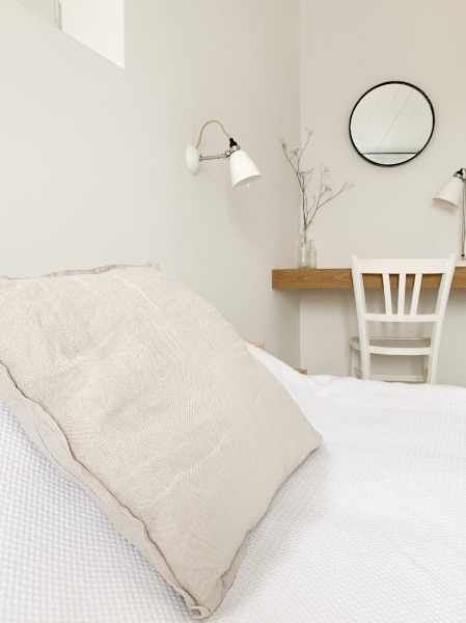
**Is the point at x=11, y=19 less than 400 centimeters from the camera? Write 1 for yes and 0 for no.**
1

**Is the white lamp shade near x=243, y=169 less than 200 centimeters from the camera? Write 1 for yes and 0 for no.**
0

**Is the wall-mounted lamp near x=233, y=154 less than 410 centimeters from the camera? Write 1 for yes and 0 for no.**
1

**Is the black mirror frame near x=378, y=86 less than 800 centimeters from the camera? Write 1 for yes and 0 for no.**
1

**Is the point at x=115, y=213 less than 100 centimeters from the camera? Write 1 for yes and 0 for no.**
0

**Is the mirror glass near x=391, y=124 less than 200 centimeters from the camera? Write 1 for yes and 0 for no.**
0

